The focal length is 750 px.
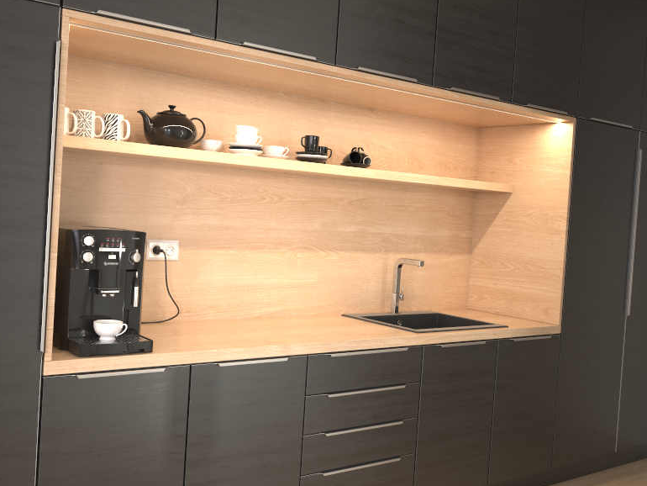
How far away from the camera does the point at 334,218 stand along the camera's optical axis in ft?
11.9

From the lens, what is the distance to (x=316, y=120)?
351 cm

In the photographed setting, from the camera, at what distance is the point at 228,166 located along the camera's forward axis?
3.09 m

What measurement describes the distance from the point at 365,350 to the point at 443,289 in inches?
48.9

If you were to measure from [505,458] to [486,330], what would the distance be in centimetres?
66

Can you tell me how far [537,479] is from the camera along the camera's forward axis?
12.7 feet

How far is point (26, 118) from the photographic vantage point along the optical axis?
211 centimetres

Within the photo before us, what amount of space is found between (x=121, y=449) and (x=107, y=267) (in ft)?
1.91

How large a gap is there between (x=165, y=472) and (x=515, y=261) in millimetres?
2301

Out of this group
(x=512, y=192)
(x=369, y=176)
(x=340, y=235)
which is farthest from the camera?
(x=512, y=192)

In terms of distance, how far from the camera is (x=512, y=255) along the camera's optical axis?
13.3 feet

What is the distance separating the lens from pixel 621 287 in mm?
4163

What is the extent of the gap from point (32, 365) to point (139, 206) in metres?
0.96

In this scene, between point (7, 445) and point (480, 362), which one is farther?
point (480, 362)

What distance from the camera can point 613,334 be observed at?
4146 millimetres

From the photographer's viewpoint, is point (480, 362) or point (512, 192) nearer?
point (480, 362)

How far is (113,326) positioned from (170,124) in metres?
0.84

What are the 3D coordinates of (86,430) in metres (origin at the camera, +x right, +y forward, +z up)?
(-0.74, 2.29, -0.58)

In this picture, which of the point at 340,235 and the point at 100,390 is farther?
the point at 340,235

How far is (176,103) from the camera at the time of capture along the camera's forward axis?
3.05 meters

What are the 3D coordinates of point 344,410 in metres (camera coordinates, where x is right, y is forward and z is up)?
(0.08, 2.95, -0.66)

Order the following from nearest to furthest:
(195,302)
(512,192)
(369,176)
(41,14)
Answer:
(41,14), (195,302), (369,176), (512,192)

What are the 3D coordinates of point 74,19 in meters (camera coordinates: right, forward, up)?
(-0.75, 2.20, 0.67)
